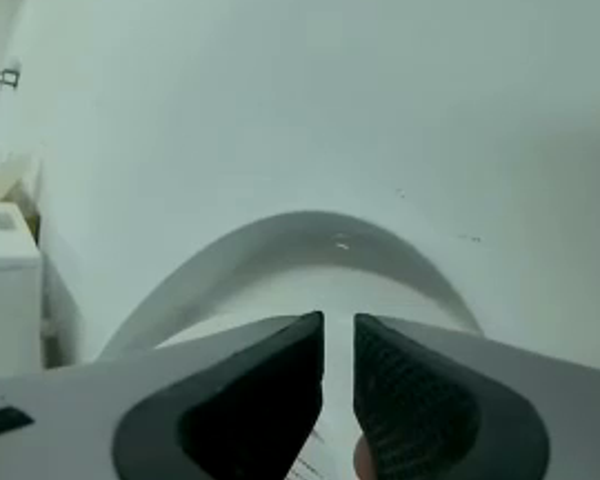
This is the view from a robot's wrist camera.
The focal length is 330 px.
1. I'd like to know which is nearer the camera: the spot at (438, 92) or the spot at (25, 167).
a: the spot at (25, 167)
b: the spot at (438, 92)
b
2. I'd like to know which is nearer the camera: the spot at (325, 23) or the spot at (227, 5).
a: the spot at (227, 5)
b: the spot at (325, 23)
b
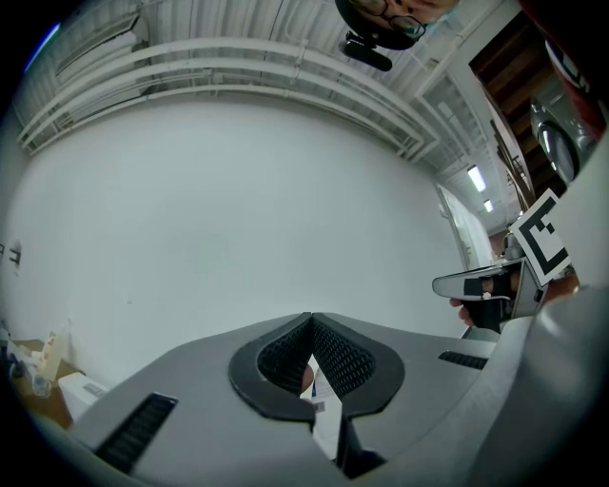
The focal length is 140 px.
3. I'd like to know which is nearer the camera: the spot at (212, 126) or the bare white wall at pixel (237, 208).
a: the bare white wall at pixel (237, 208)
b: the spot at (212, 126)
a
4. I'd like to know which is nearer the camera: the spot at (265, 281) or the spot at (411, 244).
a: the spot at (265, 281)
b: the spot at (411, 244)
a
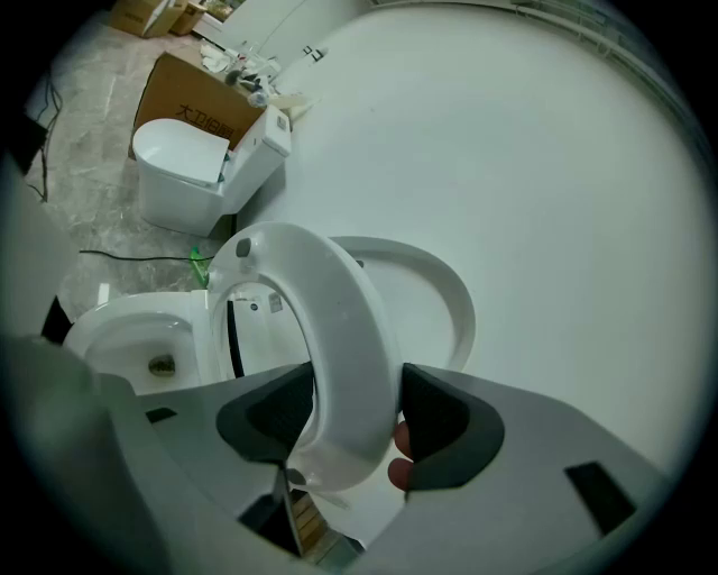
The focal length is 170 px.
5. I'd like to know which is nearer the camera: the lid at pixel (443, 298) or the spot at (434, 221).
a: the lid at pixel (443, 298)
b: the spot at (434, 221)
a
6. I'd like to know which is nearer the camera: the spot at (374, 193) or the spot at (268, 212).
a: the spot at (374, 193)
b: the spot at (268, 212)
a
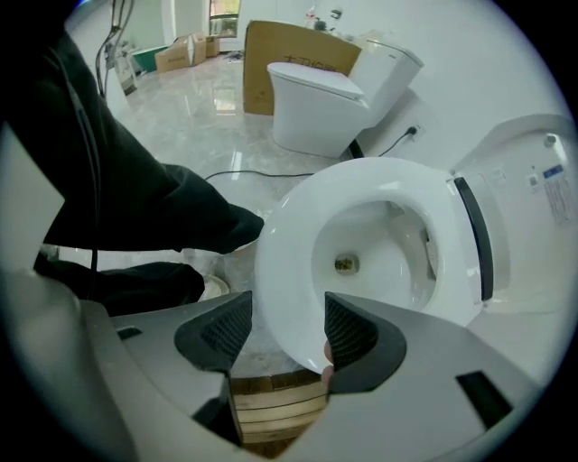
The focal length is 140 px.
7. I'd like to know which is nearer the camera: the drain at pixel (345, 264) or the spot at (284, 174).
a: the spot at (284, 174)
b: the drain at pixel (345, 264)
b
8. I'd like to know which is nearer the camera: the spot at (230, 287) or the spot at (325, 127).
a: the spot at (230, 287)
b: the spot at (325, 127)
a
